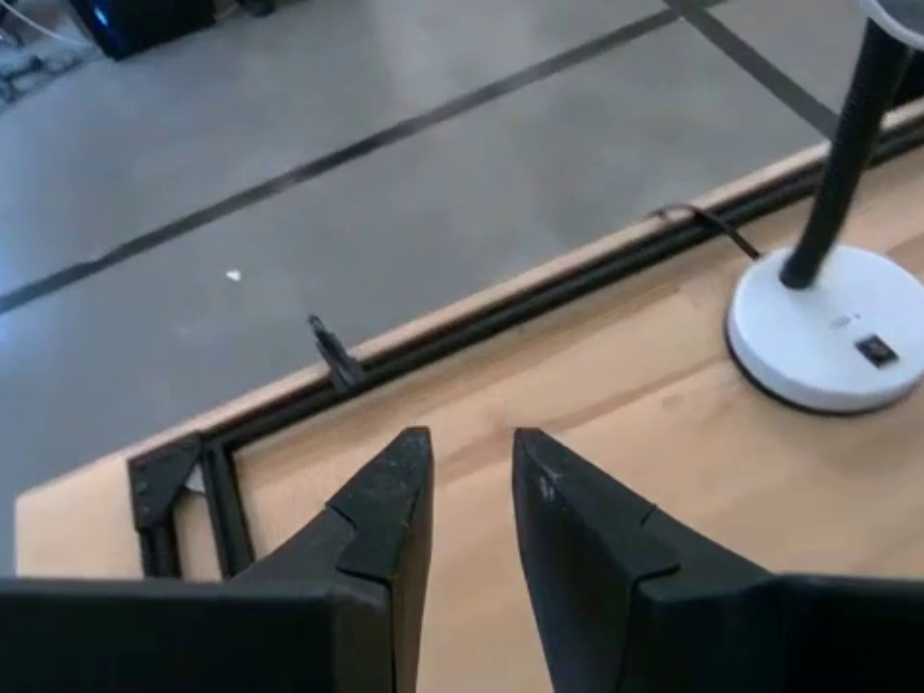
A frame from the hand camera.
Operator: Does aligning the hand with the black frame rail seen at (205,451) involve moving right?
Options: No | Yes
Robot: No
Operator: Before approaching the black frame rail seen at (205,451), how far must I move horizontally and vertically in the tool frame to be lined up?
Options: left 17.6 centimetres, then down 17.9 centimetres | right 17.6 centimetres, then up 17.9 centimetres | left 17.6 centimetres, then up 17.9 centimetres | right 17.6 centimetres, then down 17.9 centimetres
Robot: left 17.6 centimetres, then down 17.9 centimetres
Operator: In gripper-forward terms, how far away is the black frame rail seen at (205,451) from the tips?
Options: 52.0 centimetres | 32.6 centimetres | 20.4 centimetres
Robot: 32.6 centimetres
